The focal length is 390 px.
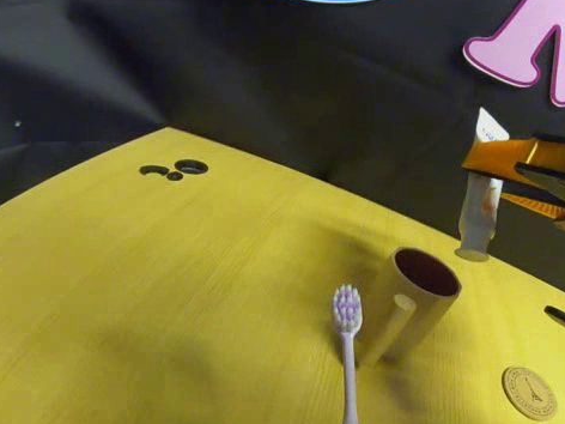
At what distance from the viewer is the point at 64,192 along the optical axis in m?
0.46

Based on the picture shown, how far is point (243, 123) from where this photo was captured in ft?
2.14

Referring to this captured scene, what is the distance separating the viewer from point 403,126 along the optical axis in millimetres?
556

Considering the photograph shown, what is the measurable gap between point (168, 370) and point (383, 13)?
0.54 m

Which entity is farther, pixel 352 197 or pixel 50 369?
pixel 352 197

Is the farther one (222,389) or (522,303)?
(522,303)

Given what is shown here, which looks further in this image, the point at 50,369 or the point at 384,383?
the point at 384,383

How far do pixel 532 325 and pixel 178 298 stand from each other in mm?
490

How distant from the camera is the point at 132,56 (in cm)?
58.3

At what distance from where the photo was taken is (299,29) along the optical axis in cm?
51.0

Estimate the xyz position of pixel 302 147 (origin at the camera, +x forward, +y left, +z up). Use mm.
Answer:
(648, -30, 125)

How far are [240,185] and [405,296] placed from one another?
0.37m

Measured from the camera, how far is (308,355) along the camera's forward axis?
0.32 metres

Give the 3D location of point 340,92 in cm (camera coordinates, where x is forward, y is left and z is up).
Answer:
(55.8, -7.9, 20.9)

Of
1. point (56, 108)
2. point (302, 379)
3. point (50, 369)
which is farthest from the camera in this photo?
point (56, 108)

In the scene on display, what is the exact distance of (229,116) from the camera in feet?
2.14

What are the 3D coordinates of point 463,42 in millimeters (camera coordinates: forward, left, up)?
(440, -225, 280)

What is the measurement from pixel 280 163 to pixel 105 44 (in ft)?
1.36

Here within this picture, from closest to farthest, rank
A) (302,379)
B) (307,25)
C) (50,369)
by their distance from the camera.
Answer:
1. (50,369)
2. (302,379)
3. (307,25)

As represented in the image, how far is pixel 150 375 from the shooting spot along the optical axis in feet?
0.85

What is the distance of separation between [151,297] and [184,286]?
0.04m

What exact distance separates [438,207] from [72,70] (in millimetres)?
703

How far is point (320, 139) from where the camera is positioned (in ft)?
2.05
